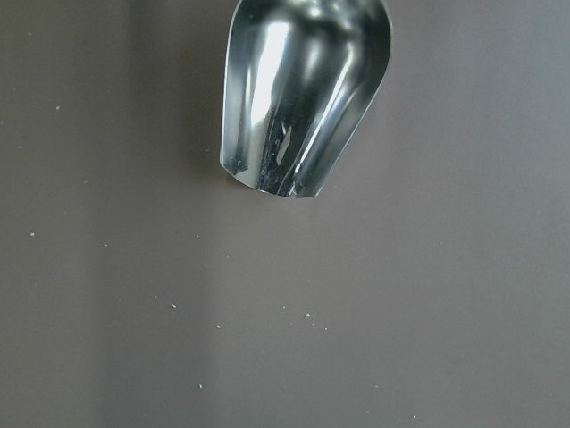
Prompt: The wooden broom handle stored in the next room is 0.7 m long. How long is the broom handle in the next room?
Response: 0.7 m

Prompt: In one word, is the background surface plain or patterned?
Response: Plain

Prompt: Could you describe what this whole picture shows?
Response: A shiny, curved metal scoop extends into view from the top edge, above a plain, dark greyish-brown surface. Small pale specks are scattered over the surface, and the rest of the view is empty.

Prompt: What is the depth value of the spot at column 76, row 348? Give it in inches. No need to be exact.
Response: roughly 13 inches

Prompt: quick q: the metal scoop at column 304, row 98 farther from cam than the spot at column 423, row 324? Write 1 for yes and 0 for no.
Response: 0

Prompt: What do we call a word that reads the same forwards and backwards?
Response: A word that reads the same in both directions is called a palindrome.

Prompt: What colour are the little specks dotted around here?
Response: The little specks are whitish.

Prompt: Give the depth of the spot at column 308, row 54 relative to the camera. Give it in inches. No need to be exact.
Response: roughly 10 inches

